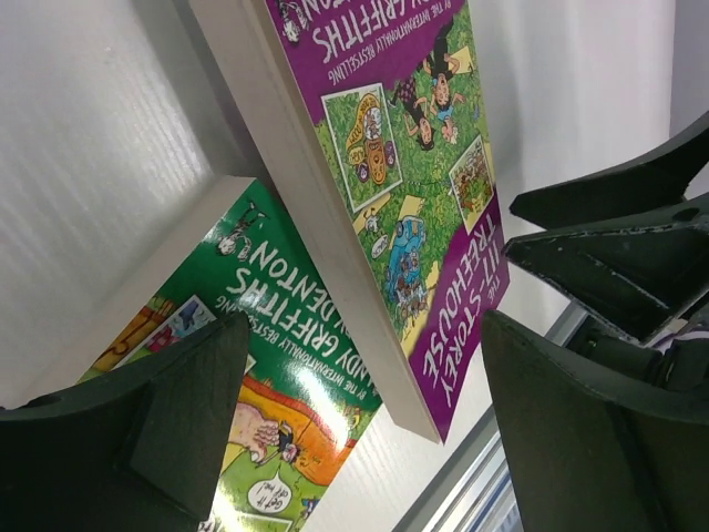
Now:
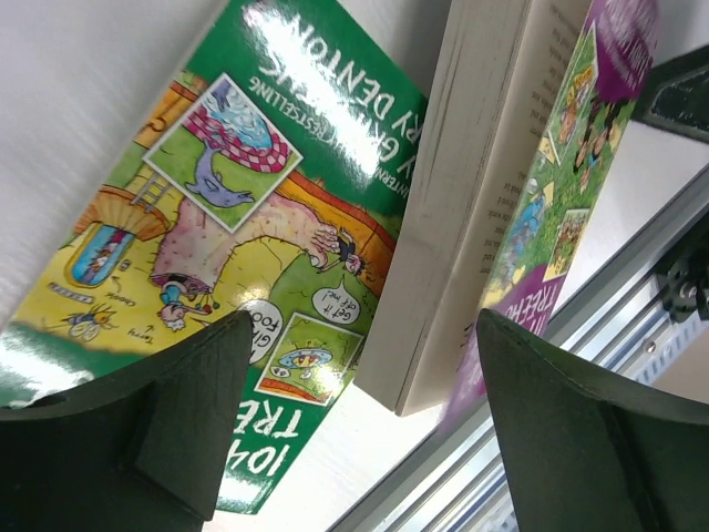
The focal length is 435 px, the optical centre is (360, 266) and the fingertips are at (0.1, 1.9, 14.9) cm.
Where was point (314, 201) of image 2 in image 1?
[261, 400]
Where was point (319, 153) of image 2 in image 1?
[270, 356]
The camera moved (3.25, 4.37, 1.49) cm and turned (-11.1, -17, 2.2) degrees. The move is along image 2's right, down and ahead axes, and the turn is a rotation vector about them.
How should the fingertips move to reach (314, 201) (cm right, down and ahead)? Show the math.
Same point in image 1: (261, 400)
Lens distortion: small
With the camera's turn undone = (261, 400) rotated by (11.1, 17, -2.2) degrees = (397, 311)
Disparity in y = 311 − 201 = 110 px
Pixels from centre = 311 − 266 = 45 px
Depth = (focal length × move down − pixels from centre × move ahead) ÷ disparity = (435 × 4.37 − 45 × 1.49) ÷ 110 = (1900.95 − 67.05) ÷ 110 = 1833.9 ÷ 110 = 16.7 cm
Right of the camera = (x − centre x) × depth ÷ focal length = (314 − 360) × 16.7 ÷ 435 = -1.8 cm
Down from the camera = (y − centre y) × depth ÷ focal length = (201 − 266) × 16.7 ÷ 435 = -2.5 cm
From the fingertips = (right, down, depth) − fingertips = (-1.8, -2.5, 16.7) − (0.1, 1.9, 14.9) = (-1.9, -4.4, 1.8) cm
Between the fingers? no
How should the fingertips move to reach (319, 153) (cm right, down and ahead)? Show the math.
Same point in image 1: (270, 356)
Lens distortion: small
With the camera's turn undone = (270, 356) rotated by (11.1, 17, -2.2) degrees = (403, 270)
Disparity in y = 270 − 153 = 117 px
Pixels from centre = 270 − 266 = 4 px
Depth = (focal length × move down − pixels from centre × move ahead) ÷ disparity = (435 × 4.37 − 4 × 1.49) ÷ 117 = (1900.95 − 5.96) ÷ 117 = 1894.99 ÷ 117 = 16.2 cm
Right of the camera = (x − centre x) × depth ÷ focal length = (319 − 360) × 16.2 ÷ 435 = -1.5 cm
Down from the camera = (y − centre y) × depth ÷ focal length = (153 − 266) × 16.2 ÷ 435 = -4.2 cm
From the fingertips = (right, down, depth) − fingertips = (-1.5, -4.2, 16.2) − (0.1, 1.9, 14.9) = (-1.6, -6.1, 1.3) cm
Between the fingers? no
